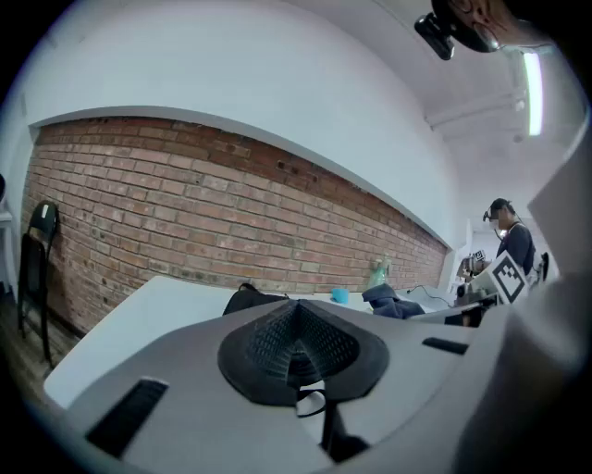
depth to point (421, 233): 1.25 meters.
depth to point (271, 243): 0.65 meters.
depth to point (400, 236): 1.07 meters.
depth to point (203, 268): 0.54 meters.
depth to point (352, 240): 0.84 meters.
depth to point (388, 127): 0.72 meters.
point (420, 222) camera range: 1.03 meters.
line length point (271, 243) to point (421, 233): 1.64 meters.
